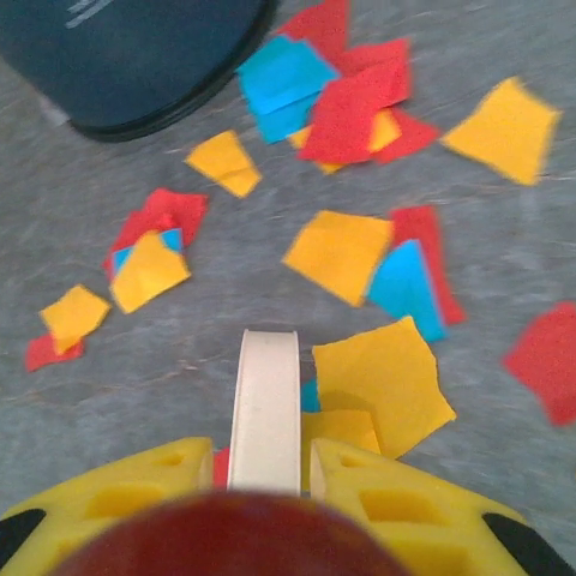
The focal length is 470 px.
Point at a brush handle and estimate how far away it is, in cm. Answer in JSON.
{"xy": [265, 407], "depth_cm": 15.7}
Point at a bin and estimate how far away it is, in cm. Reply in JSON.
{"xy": [126, 60], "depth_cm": 31.4}
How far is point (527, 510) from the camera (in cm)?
18.3
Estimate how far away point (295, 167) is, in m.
0.29
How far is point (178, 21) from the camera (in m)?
0.30
